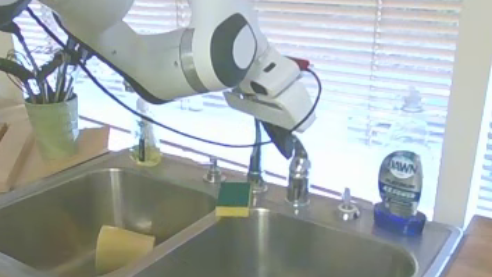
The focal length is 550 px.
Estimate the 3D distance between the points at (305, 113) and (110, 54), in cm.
29.9
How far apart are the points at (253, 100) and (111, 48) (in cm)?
27.9
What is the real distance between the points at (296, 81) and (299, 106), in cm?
3.8
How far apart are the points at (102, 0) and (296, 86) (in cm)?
35.4
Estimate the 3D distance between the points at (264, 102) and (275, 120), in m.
0.034
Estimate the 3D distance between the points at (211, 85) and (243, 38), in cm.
7.6
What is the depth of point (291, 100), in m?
0.806
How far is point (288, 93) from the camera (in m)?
0.806
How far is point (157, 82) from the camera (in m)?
0.755
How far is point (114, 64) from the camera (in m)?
0.717
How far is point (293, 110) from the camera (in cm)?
81.1
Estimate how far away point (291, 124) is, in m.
0.843
